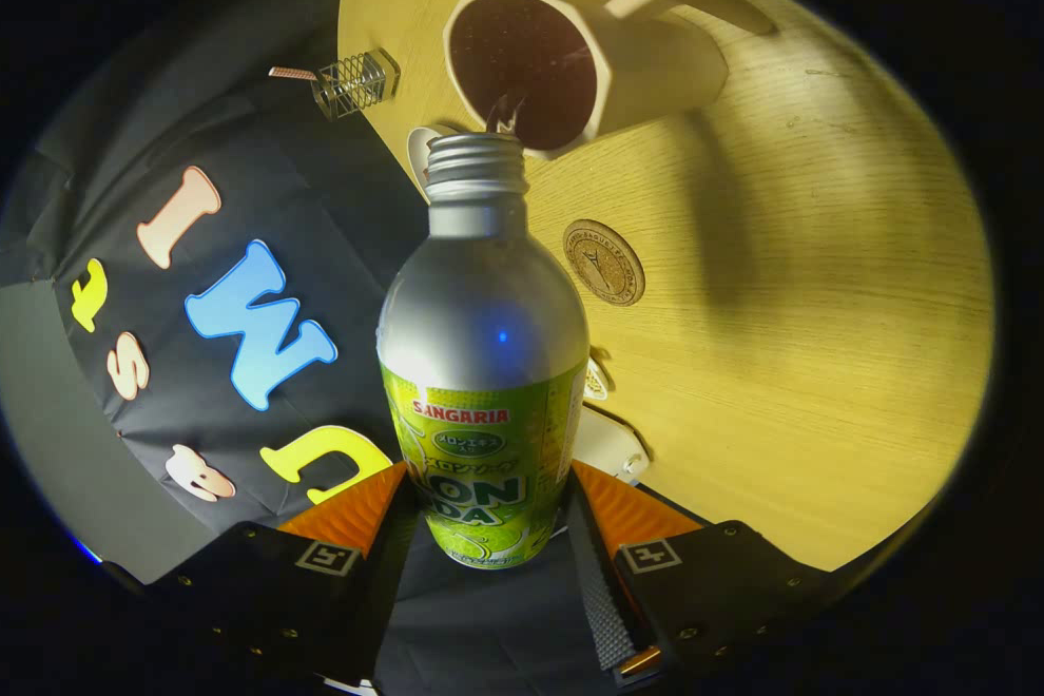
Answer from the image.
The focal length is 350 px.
(1) Not the length, the width: how wide is the silver bottle, in m?
Solution: Width-wise, the silver bottle comes in at 0.058 metres.
(2) How far does the silver bottle lie from the point of view of this shot, in m?
Solution: The camera depth at the silver bottle is 0.080 metres.
(3) How far back from the lens is the small round brown coaster, in m?
Solution: The small round brown coaster sits 0.317 metres from the camera.
